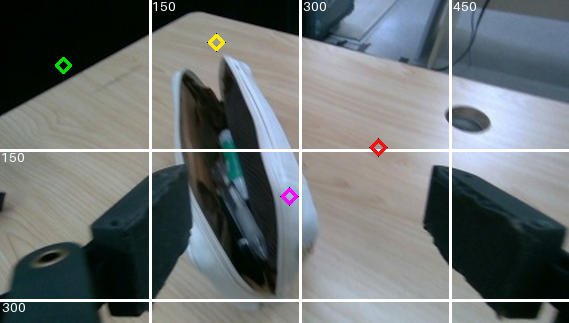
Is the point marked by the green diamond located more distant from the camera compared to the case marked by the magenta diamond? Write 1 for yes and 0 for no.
1

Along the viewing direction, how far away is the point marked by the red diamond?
approx. 13.0 in

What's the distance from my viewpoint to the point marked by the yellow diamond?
approx. 20.3 in

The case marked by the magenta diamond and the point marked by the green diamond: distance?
approx. 35.5 in

